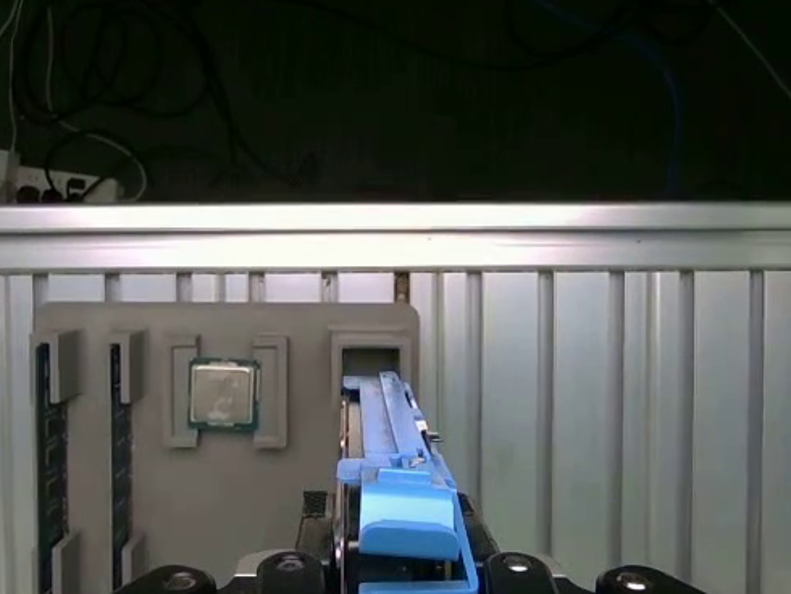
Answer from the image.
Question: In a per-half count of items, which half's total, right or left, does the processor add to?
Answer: left

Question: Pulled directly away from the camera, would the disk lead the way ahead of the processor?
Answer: no

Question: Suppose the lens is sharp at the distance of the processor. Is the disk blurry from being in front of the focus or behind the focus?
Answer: in front of the focus

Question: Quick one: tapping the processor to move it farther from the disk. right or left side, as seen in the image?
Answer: right

